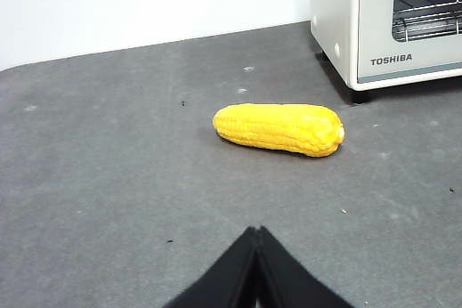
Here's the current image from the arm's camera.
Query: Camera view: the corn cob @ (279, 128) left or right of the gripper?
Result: right
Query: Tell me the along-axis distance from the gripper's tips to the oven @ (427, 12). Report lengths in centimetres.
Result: 29.5 centimetres
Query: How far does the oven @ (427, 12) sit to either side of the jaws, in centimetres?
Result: right: 15.8 centimetres
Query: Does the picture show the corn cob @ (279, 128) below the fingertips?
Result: no
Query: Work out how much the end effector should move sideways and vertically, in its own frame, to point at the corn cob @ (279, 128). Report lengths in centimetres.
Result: right: 2.0 centimetres, down: 2.9 centimetres
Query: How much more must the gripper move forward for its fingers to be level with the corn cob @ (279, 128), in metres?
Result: 0.241 metres
